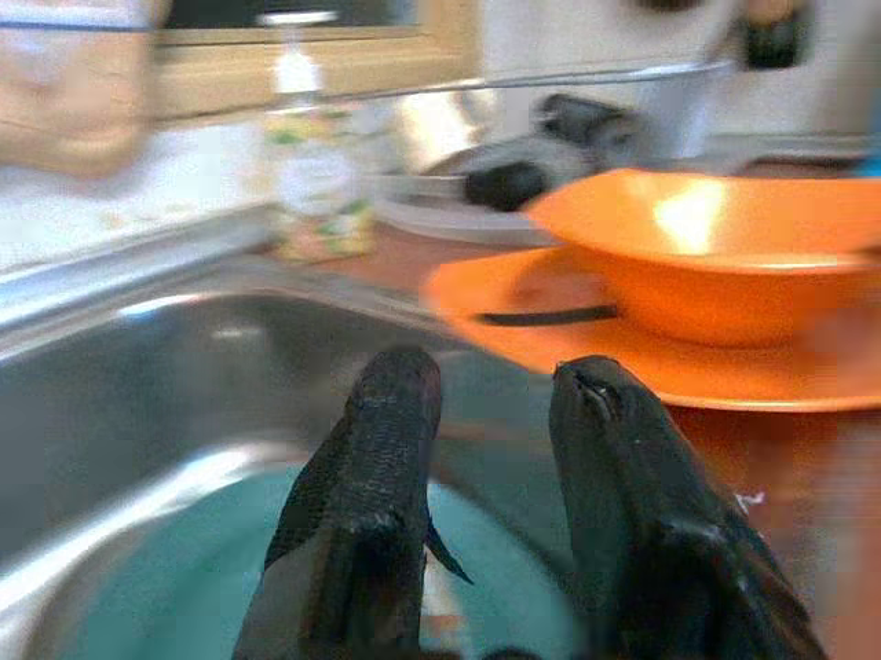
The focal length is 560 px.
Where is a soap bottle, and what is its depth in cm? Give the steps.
Position in the image: (320, 191)
Endpoints: (264, 142), (347, 128)
Apparent span = √((347 - 264)² + (142 - 128)²) = 84 px
Physical span ≈ 6.3 cm
Depth = focal length · physical span / apparent span = 560 · 6.3 / 84 = 42.0 cm
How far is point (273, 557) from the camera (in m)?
0.06
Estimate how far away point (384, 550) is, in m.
0.06
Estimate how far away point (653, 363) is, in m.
0.26
